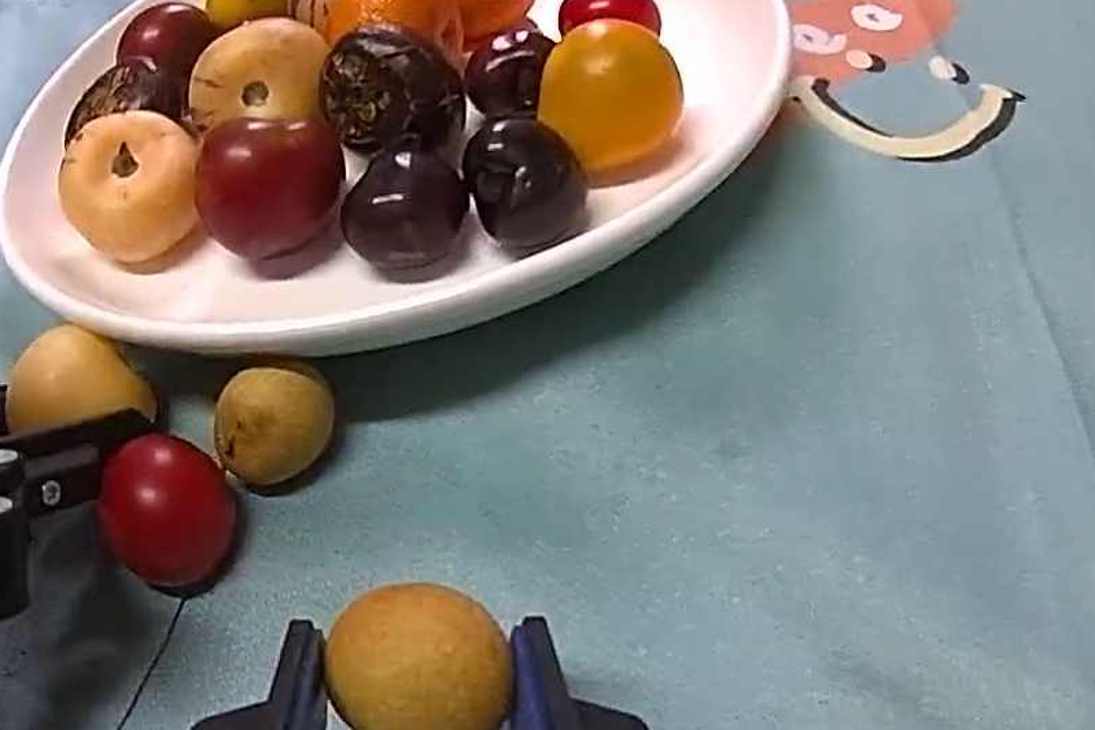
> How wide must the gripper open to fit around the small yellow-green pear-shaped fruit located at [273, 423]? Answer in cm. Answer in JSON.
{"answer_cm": 2.8}
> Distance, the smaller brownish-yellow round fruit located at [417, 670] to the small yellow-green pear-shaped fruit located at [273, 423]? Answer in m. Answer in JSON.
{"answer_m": 0.089}
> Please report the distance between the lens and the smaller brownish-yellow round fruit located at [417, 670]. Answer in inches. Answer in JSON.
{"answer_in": 4.1}
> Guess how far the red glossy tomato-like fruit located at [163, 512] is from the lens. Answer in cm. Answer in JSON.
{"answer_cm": 17.0}
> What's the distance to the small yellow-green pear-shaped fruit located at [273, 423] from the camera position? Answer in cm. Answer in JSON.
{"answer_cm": 18.0}
